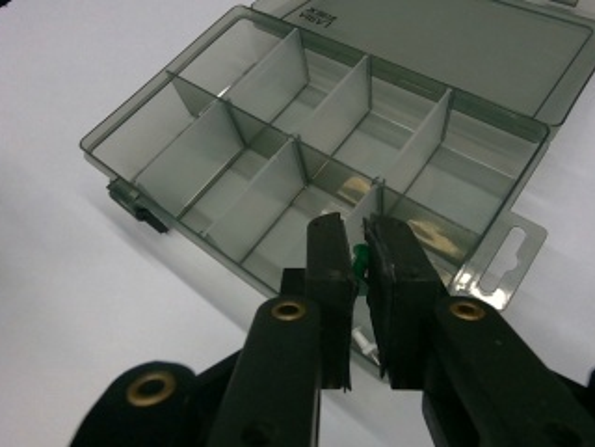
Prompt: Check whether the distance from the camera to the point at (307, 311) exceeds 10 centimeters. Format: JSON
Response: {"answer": false}

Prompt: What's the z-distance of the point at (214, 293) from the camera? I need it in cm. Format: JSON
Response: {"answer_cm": 20.9}

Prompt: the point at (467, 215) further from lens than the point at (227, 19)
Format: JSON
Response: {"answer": false}

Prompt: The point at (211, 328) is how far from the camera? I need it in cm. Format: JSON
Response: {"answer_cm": 20.1}

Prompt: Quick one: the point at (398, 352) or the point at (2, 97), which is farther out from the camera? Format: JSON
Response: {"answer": "point at (2, 97)"}

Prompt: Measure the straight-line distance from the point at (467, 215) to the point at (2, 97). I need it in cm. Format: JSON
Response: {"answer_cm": 34.1}

